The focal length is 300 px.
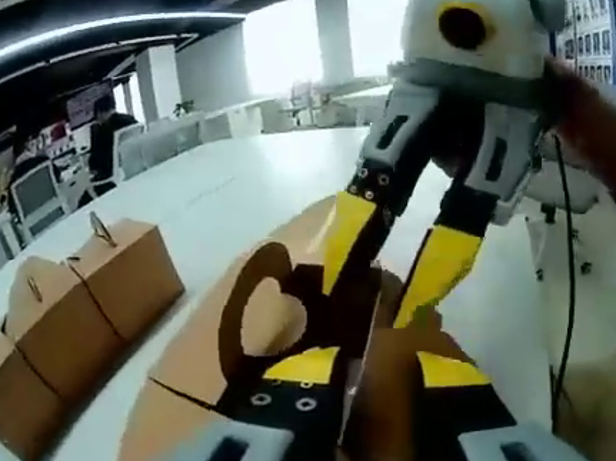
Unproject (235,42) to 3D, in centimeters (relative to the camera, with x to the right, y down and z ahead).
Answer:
(-147.0, -327.6, 452.9)

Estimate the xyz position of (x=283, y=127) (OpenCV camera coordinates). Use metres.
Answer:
(-0.423, -1.597, 4.562)

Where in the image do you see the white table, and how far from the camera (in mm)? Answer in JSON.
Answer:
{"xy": [262, 184], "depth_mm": 591}

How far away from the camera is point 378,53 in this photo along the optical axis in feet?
12.04

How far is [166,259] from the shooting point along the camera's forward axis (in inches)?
11.64

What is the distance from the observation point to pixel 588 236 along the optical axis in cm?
118.1

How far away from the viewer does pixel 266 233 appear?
0.41 meters

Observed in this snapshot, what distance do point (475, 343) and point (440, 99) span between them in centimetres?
17.0

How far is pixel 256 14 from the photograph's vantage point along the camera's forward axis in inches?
164.72

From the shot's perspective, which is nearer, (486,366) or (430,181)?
(486,366)

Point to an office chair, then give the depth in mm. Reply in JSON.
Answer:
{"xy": [582, 196], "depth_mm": 831}

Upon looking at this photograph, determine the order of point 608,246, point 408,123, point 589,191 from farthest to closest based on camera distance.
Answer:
point 608,246 → point 589,191 → point 408,123

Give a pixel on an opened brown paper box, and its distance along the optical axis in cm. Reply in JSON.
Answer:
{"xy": [382, 413], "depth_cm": 9.0}

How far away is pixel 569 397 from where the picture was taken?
0.641ft

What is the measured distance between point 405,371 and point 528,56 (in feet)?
0.48

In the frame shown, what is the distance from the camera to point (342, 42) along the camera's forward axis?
3.85m

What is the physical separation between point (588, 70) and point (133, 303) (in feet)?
10.78

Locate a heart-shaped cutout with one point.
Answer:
(266, 313)

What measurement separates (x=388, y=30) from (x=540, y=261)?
12.286 ft

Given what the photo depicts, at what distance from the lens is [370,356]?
109 mm

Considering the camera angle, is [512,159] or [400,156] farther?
[400,156]
